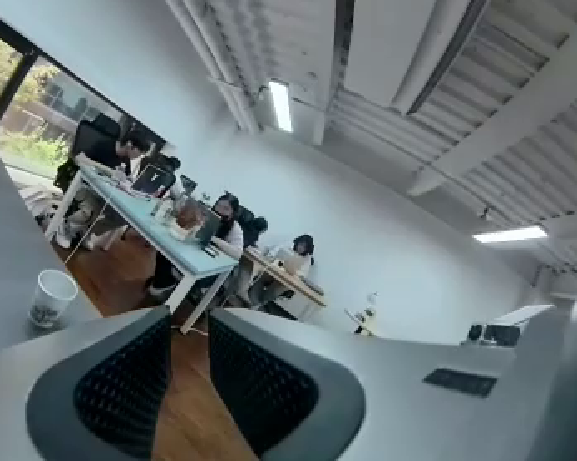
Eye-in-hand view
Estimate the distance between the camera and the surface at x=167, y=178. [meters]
~1.92 m
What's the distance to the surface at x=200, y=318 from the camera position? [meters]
~2.34 m
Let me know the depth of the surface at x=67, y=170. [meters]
~1.55 m
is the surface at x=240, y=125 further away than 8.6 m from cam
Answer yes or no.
no
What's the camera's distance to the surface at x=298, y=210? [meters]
~4.55 m
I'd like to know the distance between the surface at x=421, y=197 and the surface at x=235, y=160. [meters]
~3.47 m
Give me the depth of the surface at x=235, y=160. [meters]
~4.61 m
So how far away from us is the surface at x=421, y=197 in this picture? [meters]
~4.64 m
